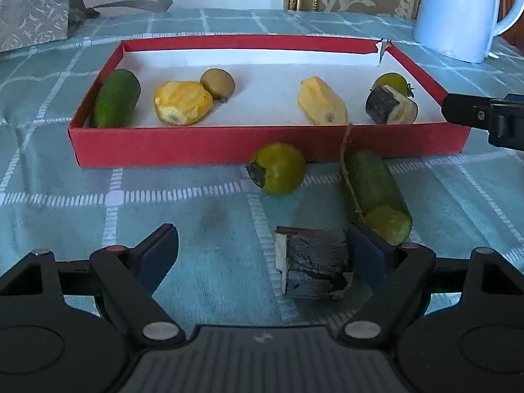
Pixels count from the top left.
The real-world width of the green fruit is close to 2.7 cm.
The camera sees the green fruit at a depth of 20.2 cm.
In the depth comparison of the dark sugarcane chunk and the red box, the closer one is the dark sugarcane chunk.
